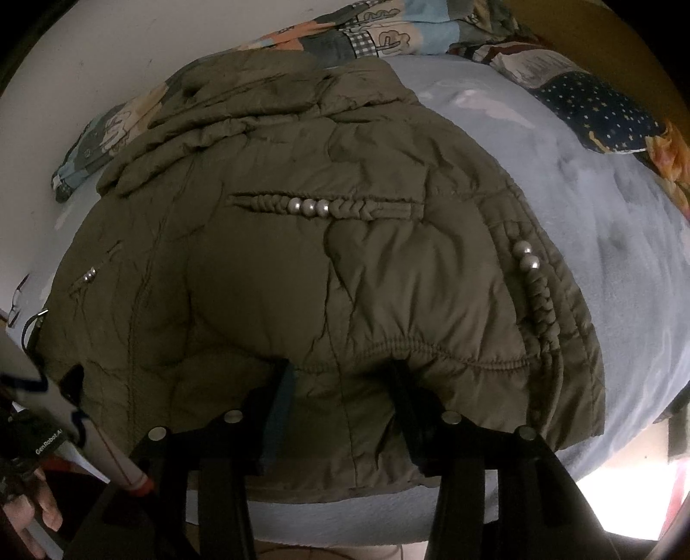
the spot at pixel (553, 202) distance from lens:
6.8 inches.
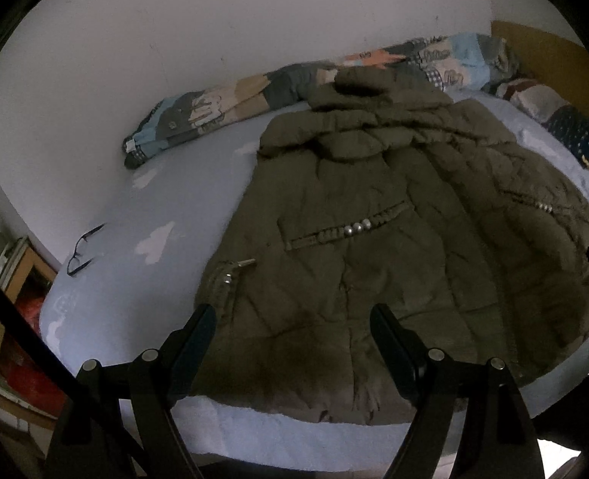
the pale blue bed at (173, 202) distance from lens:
17.4 inches.
